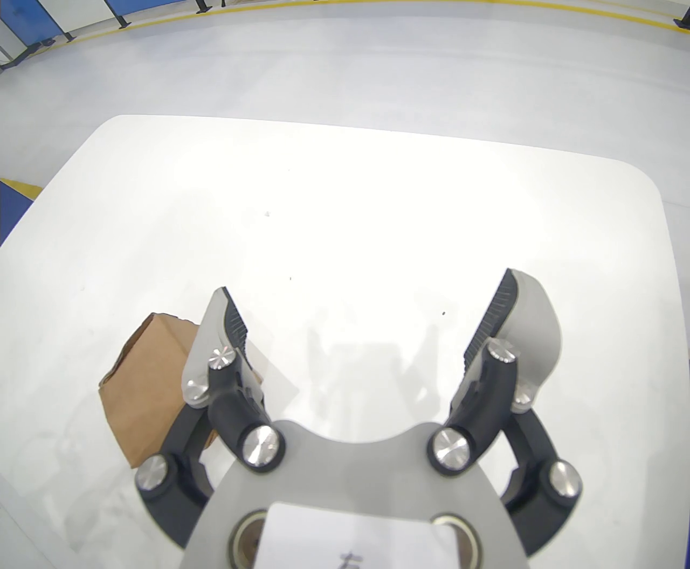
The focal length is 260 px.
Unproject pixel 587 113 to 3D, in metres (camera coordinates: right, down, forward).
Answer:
(1.146, -0.783, 1.210)

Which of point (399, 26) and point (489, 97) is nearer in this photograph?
point (489, 97)

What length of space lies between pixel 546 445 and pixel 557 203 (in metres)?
0.318

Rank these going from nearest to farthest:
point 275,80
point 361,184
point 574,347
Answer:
1. point 574,347
2. point 361,184
3. point 275,80

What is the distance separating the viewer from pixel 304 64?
1720 mm

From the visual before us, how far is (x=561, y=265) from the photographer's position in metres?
0.268

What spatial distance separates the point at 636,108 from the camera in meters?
1.193

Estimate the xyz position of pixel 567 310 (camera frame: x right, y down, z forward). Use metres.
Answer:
(0.208, 0.037, 0.248)

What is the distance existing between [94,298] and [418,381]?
42.7cm

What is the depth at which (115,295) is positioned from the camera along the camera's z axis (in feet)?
1.050

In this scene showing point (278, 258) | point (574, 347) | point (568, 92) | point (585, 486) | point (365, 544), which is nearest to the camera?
point (365, 544)

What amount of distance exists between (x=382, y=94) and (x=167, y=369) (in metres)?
1.716

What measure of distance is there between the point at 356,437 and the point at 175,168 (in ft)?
1.579

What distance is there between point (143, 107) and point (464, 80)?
7.342 ft

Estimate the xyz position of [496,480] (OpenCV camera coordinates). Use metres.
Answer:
(0.112, 0.165, 0.197)

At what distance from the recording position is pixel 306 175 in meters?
0.368

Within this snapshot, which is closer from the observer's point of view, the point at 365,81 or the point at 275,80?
the point at 365,81

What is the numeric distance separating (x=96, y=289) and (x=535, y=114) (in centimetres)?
174.9

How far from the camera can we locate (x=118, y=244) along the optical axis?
35.8cm

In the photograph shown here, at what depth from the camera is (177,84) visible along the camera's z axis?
1.860 metres

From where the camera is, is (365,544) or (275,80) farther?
(275,80)

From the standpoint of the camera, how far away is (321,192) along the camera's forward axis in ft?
1.153

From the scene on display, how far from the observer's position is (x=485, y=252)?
0.285 metres
